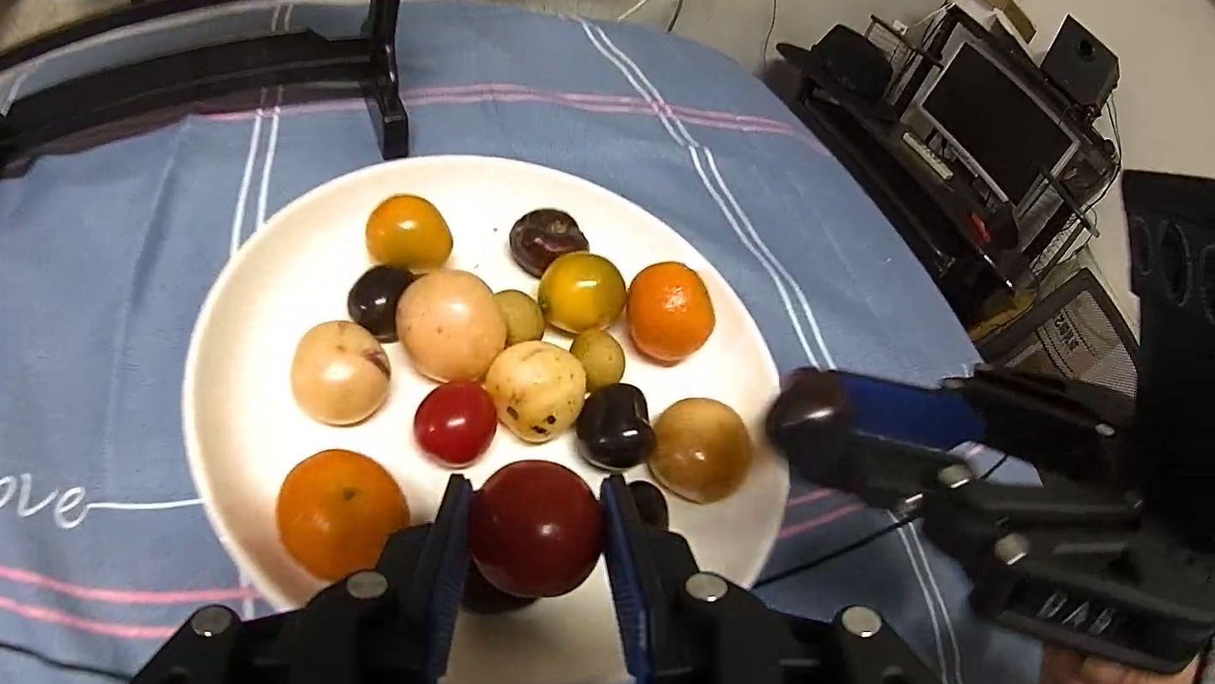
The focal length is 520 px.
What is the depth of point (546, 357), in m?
0.199
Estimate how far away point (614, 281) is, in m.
0.235
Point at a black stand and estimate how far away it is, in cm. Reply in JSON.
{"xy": [167, 77], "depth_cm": 25.3}
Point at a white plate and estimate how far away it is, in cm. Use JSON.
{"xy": [289, 280], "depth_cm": 21.7}
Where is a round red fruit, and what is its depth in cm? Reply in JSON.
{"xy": [455, 418], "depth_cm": 18.6}
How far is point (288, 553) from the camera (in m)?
0.146
